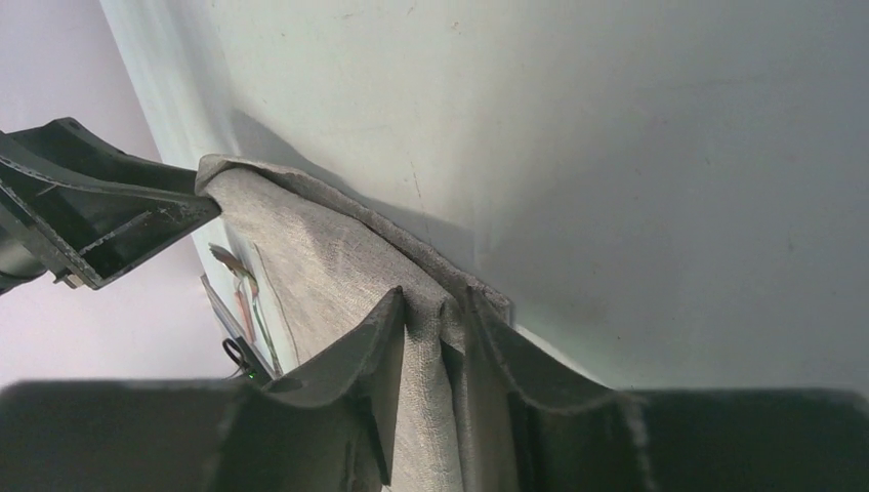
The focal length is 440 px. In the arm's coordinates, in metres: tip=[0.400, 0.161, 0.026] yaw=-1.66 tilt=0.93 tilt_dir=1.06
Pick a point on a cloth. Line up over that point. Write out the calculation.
Cloth: at (339, 255)
Spot straight below the gripper: (433, 296)
Error right in the image ~ -0.054 m
Error up in the image ~ -0.008 m (measured in the arm's xy plane; from this camera angle, the point appears above the landing spot)
Image right, in the arm's axes = (cos(yaw), sin(yaw)) = (cos(-1.66), sin(-1.66)) = (-0.089, -0.996)
Image up, in the arm's axes = (-sin(yaw), cos(yaw)) = (0.996, -0.089)
Move = error right * image right + error up * image up = -0.054 * (-0.089, -0.996) + (-0.008) * (0.996, -0.089) = (-0.003, 0.054) m
New position = tip + move = (0.400, 0.161) + (-0.003, 0.054) = (0.397, 0.215) m
Distance to move = sqrt((-0.003)**2 + 0.054**2) = 0.054 m
Lined up before moving (within 0.02 m)? 0.054 >= 0.02, so no
